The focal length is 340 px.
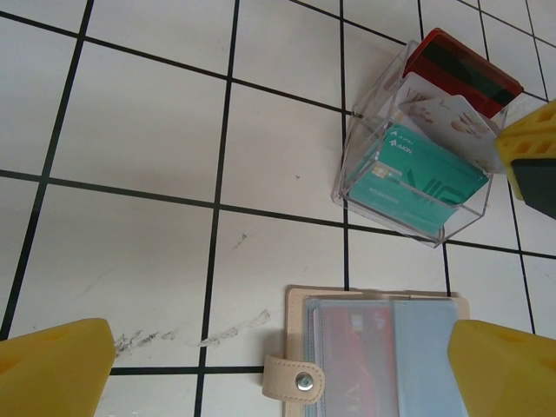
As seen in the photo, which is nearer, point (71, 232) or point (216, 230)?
point (71, 232)

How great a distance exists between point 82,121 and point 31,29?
0.066 meters

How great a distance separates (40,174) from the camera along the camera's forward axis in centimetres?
19.2

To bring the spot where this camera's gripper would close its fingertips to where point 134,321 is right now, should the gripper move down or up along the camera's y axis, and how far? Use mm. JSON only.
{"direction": "down", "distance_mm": 27}

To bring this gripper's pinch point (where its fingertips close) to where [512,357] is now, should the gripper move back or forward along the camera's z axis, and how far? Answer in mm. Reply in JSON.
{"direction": "back", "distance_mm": 24}

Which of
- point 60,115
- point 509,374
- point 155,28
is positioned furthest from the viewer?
point 155,28

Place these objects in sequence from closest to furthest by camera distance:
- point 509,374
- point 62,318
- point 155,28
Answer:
point 509,374
point 62,318
point 155,28

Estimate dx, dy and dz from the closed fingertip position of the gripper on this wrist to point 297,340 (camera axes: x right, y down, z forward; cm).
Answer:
(1.2, 4.9, 12.6)

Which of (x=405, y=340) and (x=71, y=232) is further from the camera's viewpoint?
(x=405, y=340)

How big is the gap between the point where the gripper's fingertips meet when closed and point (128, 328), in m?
0.130

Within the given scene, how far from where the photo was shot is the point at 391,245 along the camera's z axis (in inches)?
10.73

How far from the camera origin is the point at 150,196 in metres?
0.212

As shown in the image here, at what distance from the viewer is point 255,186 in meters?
0.241

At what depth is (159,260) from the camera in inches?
8.03

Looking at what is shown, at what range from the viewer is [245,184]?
0.781ft

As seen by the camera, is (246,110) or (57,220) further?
(246,110)

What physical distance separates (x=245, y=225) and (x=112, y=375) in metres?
0.114

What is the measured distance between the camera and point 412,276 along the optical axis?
0.894 feet

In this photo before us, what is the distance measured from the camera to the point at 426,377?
0.802ft

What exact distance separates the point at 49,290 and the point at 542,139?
0.277 metres

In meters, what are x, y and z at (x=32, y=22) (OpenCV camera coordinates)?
(-0.151, -0.117, 0.212)

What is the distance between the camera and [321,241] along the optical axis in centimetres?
24.9

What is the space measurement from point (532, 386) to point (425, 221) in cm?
21.8

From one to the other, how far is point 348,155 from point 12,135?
0.219 meters

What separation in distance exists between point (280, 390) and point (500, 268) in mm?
243

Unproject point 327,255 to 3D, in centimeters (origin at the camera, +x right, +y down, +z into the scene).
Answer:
(3.7, 3.3, 24.9)

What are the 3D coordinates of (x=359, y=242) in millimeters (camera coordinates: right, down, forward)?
(63, 25, 262)
